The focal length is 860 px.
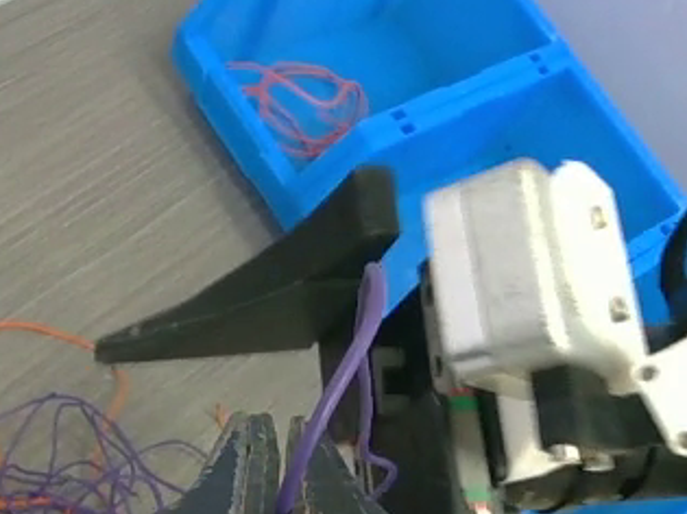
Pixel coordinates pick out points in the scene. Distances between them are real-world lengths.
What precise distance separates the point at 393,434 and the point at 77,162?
41.9cm

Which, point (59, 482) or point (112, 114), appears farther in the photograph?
point (112, 114)

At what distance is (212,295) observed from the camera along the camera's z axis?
262mm

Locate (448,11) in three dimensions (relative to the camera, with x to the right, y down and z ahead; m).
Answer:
(0.083, -0.196, 0.709)

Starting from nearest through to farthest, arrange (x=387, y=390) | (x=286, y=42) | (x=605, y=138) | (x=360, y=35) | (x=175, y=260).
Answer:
(x=387, y=390)
(x=175, y=260)
(x=605, y=138)
(x=286, y=42)
(x=360, y=35)

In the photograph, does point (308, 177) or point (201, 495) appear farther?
point (308, 177)

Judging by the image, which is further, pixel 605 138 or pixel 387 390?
pixel 605 138

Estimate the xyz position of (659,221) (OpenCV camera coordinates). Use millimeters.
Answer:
(225, -25, 627)

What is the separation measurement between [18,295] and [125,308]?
0.219 feet

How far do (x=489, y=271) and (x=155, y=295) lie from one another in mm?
419

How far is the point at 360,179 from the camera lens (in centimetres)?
22.9

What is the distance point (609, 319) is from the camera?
0.17m

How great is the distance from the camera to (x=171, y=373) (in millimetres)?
538

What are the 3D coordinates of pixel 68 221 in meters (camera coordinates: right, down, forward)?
(-0.182, -0.024, 0.561)

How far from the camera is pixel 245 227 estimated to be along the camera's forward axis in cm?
60.9

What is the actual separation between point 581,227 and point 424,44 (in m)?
0.60

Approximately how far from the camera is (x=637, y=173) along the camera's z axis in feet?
2.06

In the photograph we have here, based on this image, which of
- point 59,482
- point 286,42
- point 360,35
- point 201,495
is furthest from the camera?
point 360,35

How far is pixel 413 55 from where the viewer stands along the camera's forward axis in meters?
0.74

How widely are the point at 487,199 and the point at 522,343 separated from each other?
1.19 inches

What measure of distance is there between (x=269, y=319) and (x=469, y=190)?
0.10 metres

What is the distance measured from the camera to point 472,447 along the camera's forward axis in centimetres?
20.5

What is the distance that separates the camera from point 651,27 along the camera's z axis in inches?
27.53
